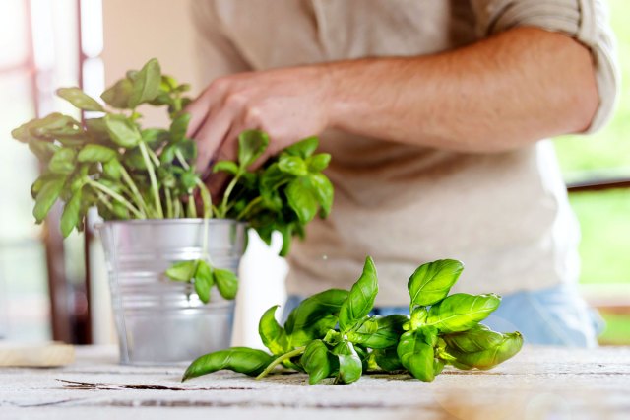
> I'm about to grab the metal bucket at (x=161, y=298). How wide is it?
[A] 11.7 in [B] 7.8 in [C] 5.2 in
C
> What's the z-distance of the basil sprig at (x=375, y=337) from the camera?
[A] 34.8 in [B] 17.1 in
A
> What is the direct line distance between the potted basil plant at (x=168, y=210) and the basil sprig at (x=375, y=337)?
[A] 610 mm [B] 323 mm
B
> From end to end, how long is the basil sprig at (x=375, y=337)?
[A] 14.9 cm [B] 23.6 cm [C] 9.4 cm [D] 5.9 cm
B
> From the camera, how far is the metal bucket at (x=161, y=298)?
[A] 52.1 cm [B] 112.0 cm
B
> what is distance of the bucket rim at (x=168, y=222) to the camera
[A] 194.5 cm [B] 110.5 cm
B
